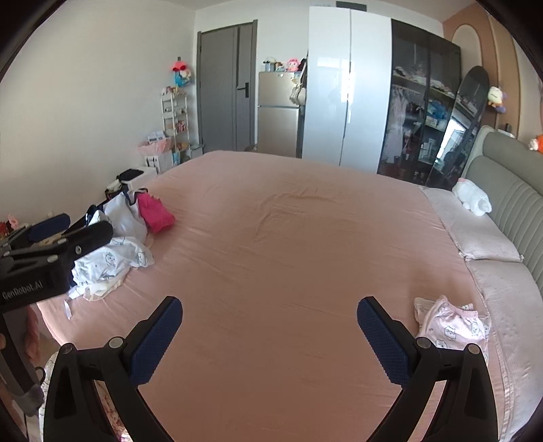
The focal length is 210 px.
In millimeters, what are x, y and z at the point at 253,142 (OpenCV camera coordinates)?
(-229, -1190, 2455)

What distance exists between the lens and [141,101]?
154.6 cm

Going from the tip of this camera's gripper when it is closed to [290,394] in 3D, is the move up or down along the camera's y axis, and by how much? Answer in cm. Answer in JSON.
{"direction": "down", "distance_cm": 21.7}

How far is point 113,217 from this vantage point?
1.529 ft

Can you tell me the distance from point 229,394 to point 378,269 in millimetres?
462

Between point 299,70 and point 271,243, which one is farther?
point 299,70

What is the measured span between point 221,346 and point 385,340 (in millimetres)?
330

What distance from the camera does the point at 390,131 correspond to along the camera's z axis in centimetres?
154.0

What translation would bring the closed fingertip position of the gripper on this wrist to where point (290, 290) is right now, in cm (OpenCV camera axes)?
(4.0, 8.2, 31.7)

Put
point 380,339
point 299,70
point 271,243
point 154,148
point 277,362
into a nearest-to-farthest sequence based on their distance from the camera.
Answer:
1. point 380,339
2. point 277,362
3. point 271,243
4. point 299,70
5. point 154,148

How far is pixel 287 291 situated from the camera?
1.457 ft

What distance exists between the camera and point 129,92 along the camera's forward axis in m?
1.351

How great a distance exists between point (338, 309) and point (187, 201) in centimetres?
65.7

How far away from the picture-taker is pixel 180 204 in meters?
0.741

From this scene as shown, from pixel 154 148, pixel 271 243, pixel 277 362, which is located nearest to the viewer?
pixel 277 362

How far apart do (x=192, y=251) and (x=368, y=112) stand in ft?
6.024

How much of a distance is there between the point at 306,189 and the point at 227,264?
530 mm

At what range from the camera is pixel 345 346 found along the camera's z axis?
336 mm

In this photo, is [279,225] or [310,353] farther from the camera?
[279,225]

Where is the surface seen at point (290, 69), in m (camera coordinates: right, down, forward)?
(0.185, -1.625, 1.554)

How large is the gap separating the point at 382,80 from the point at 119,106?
245.6 centimetres

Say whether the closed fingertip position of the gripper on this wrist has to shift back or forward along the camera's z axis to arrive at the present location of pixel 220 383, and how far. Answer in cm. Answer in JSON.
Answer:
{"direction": "forward", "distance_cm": 14.5}

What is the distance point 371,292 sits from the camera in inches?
17.42

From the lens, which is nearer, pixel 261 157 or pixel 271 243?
pixel 271 243

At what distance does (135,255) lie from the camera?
1.396 feet

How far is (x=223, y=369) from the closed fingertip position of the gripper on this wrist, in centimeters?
26.4

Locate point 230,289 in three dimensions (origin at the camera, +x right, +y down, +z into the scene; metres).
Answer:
(-0.089, 0.116, 0.440)
